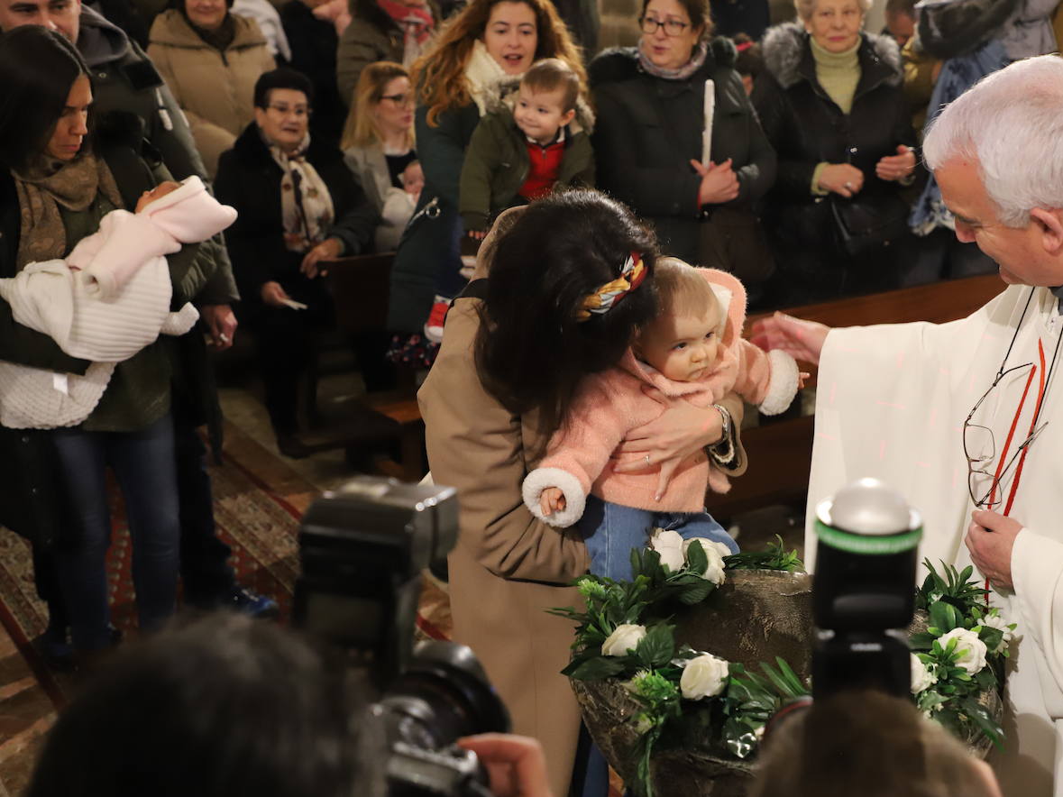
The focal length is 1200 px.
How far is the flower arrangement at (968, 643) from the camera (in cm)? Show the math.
Opposite edges: (972, 567), (952, 732)
Real span ≈ 25.0 cm
Span in pixels = √((972 - 952)² + (732 - 567)²) = 166 px
Distance from the camera = focal length · real span / span in pixels = 1200 · 25.0 / 166 = 180.7 cm
